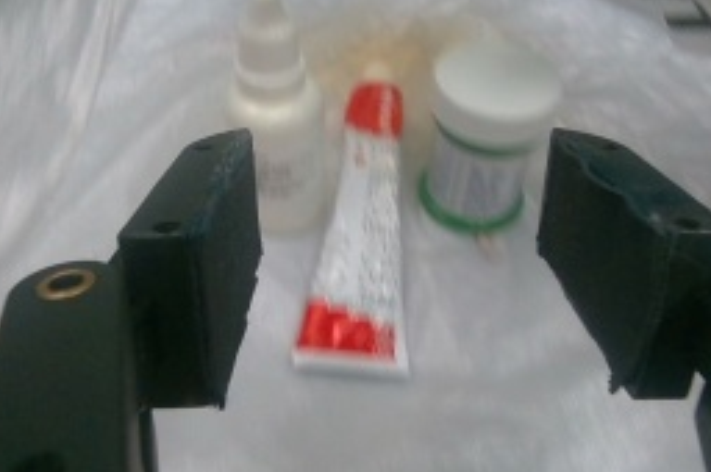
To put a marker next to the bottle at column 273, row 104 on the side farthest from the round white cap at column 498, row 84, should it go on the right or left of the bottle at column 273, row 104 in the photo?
left

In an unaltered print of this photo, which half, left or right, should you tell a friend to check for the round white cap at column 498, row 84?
right

